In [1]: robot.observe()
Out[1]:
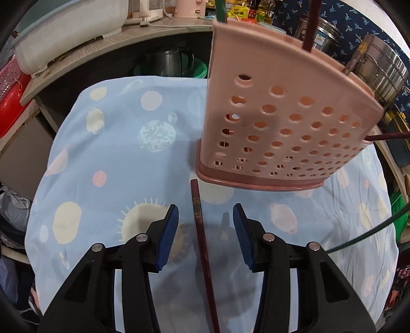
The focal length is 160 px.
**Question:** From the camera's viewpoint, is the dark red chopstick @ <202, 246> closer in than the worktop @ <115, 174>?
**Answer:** Yes.

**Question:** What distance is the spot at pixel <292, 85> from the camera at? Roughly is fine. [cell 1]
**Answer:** ~6 cm.

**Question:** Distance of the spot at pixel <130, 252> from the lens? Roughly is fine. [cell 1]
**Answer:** ~6 cm.

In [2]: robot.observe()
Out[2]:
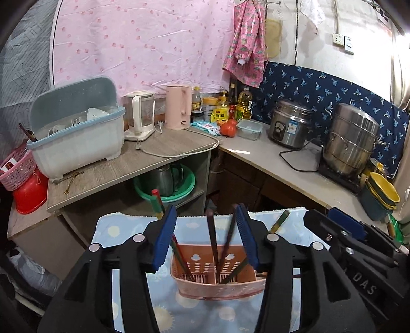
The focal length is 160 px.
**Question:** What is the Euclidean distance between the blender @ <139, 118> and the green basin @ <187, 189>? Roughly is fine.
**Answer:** ~42 cm.

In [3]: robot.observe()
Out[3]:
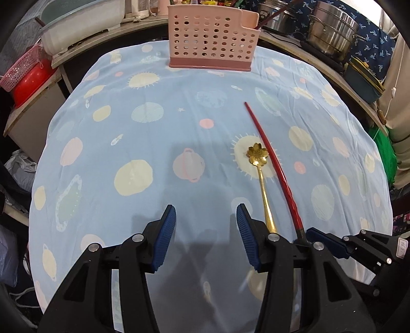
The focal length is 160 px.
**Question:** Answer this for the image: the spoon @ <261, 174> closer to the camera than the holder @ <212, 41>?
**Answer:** Yes.

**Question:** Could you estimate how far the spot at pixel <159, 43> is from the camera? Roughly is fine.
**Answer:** ~32 cm.

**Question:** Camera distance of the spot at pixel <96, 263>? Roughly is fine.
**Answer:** ~5 cm.

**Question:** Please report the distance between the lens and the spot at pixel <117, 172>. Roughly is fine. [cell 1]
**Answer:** ~16 cm.

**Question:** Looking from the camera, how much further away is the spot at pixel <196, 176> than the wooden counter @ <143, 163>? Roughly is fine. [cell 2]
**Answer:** ~41 cm.

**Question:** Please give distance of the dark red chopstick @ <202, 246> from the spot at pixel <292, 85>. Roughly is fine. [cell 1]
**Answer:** ~14 cm.

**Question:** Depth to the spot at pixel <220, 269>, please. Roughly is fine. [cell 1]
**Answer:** ~12 cm.

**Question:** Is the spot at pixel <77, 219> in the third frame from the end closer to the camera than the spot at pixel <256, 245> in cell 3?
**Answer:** No.

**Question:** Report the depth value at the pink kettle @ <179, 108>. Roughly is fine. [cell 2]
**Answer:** ~78 cm.

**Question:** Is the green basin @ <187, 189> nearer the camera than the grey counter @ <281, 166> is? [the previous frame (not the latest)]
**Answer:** No.

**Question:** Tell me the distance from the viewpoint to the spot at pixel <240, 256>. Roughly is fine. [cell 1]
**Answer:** ~13 cm.

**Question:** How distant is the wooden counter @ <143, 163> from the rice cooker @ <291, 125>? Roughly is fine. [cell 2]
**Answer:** ~76 cm.

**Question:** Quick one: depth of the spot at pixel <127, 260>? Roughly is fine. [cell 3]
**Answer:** ~6 cm.

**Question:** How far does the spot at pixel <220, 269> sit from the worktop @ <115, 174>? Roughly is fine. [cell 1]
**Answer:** ~15 cm.

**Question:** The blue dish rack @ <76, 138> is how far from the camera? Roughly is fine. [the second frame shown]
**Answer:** ~38 cm.

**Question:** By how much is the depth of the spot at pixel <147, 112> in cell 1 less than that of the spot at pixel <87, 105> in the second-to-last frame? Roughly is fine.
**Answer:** 31 cm.

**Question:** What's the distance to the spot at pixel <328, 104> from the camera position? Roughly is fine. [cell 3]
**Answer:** ~28 cm.

